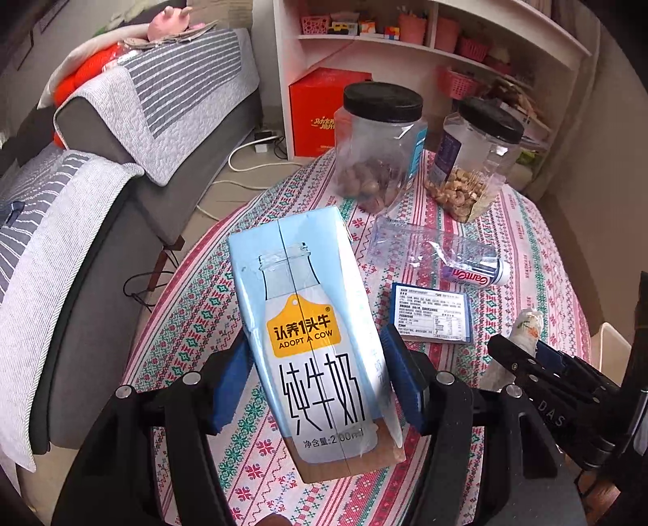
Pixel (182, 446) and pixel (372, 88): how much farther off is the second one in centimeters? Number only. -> 18.8
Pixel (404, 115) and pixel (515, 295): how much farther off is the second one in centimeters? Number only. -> 4.2
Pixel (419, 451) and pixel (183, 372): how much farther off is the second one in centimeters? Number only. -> 4.3
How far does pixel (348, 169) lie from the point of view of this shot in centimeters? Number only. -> 30.0
